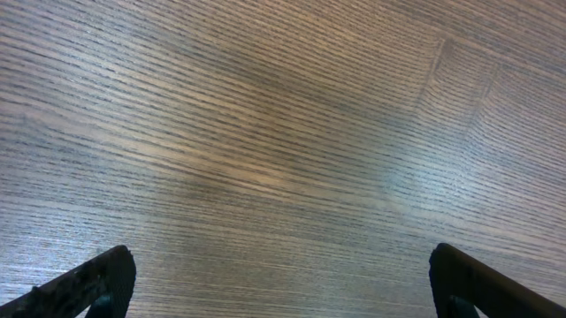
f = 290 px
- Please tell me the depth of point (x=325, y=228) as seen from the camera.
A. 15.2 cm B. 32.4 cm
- A
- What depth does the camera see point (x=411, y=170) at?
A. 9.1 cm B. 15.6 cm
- B
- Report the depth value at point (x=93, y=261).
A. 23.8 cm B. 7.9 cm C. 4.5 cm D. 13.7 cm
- B
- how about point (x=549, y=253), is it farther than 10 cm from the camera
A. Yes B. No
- A
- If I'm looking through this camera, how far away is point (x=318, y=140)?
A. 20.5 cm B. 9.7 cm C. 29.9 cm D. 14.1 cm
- D
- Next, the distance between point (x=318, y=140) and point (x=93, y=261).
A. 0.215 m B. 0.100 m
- B
